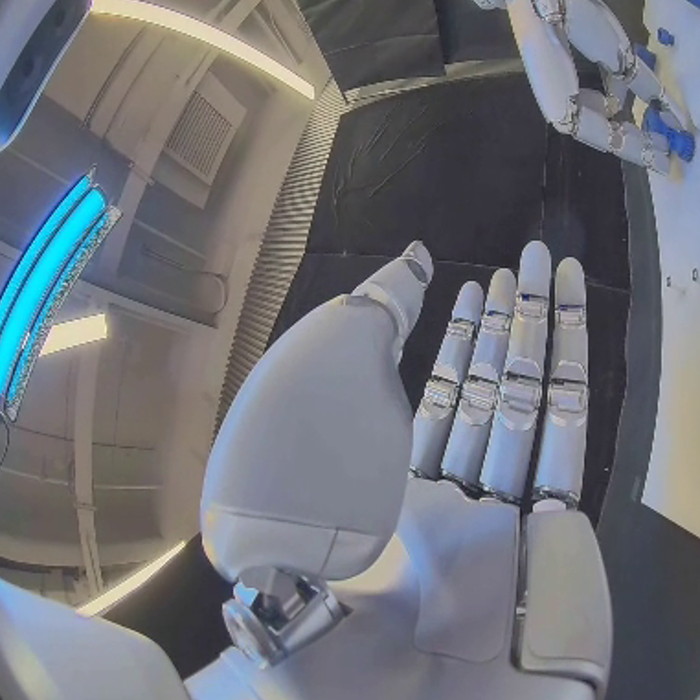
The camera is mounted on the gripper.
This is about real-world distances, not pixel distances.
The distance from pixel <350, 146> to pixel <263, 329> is 0.89 m.
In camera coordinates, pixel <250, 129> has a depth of 1.81 m.
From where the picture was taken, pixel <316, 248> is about 1.12 m away.
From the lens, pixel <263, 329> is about 1.30 m away.
